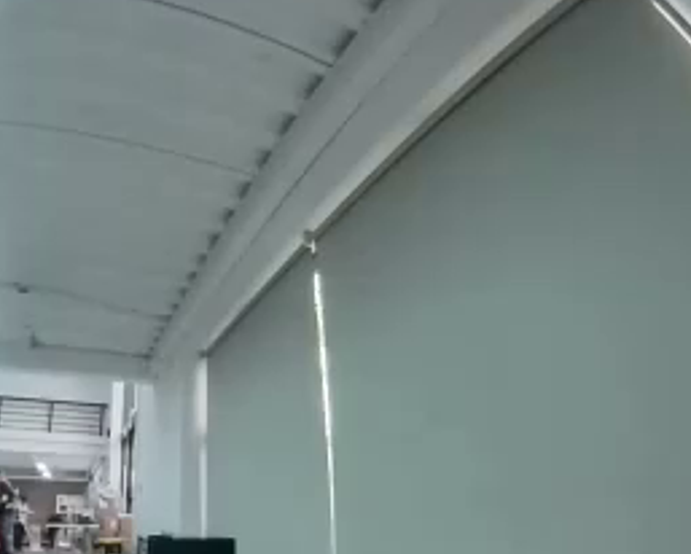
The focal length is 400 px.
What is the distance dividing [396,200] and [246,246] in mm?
1091

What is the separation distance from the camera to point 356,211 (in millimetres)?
2059

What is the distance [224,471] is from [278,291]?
4.383 ft

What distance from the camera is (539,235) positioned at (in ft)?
4.12

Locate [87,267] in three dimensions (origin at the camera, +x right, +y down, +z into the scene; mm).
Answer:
(-1820, -183, 2668)

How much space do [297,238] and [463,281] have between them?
1104 millimetres

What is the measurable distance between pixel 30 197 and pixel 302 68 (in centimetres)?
161.4

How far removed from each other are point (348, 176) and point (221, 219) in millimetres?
1015

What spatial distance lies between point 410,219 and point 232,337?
1.79 metres

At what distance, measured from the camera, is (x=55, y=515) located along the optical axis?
341.8 cm

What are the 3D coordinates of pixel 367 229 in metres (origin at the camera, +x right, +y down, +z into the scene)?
(0.097, -0.211, 1.950)

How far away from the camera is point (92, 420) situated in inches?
169.82

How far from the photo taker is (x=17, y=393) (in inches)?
155.15

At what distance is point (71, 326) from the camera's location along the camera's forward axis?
3236mm

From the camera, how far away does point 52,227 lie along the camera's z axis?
225.9 cm

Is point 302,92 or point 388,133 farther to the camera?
point 302,92

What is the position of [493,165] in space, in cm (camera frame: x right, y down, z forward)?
(49.4, -38.7, 146.9)

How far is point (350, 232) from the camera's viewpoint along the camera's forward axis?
2.05m

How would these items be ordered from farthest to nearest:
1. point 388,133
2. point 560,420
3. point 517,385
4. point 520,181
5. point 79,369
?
point 79,369, point 388,133, point 520,181, point 517,385, point 560,420

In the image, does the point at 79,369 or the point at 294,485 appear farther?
the point at 79,369

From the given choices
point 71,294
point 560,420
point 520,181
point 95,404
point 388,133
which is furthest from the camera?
point 95,404

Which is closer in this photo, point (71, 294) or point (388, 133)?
point (388, 133)

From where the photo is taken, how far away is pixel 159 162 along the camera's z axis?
2143 millimetres
